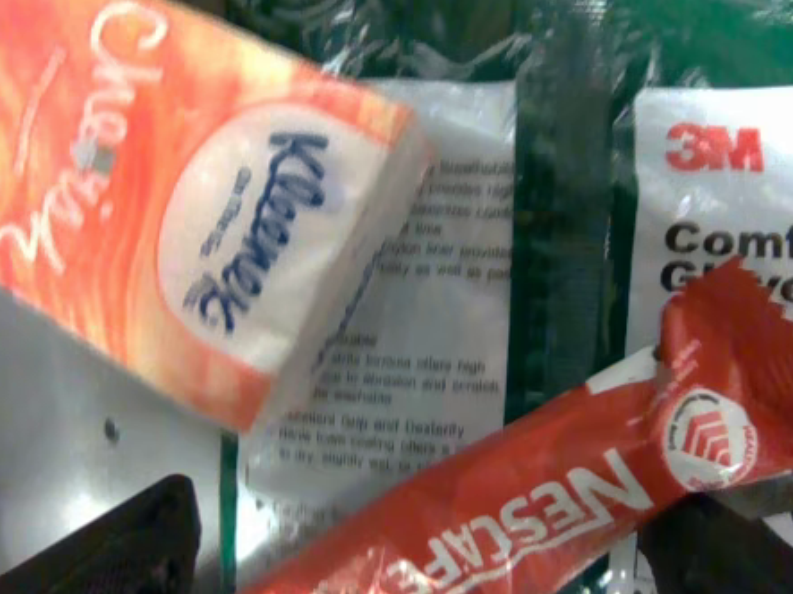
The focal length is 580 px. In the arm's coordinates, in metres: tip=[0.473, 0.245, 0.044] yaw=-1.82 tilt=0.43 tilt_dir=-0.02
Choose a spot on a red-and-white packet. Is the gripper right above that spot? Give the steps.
Red-and-white packet: at (482, 534)
Spot straight below the gripper: (413, 510)
Offset right in the image ~ 0.011 m
Offset up in the image ~ 0.001 m
Image right, in the arm's axes = (cos(yaw), sin(yaw)) = (cos(-1.82), sin(-1.82)) = (-0.247, -0.969)
Image up, in the arm's axes = (-sin(yaw), cos(yaw)) = (0.969, -0.247)
Move = offset right * image right + offset up * image up = 0.011 * (-0.247, -0.969) + 0.001 * (0.969, -0.247) = (-0.002, -0.011) m
New position = tip + move = (0.473, 0.245) + (-0.002, -0.011) = (0.471, 0.234) m
Length of the move = sqrt((-0.002)**2 + (-0.011)**2) = 0.011 m
Lined up (within 0.02 m)? 0.011 < 0.02, so yes
